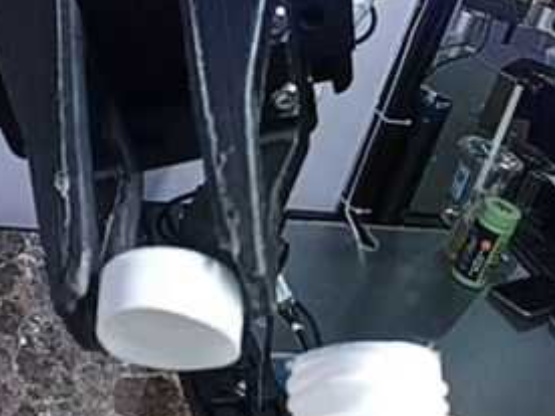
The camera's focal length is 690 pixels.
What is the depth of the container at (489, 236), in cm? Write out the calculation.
True size ≈ 11.9 cm
Edges: (464, 284), (508, 201)
Size in pixels = sqrt((508 - 464)^2 + (284 - 201)^2) = 94 px
Distance = focal length * true size / size in pixels = 690 * 11.9 / 94 = 87.4 cm
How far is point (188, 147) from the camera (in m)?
0.166
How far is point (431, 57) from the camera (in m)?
0.815
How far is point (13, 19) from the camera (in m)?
0.127
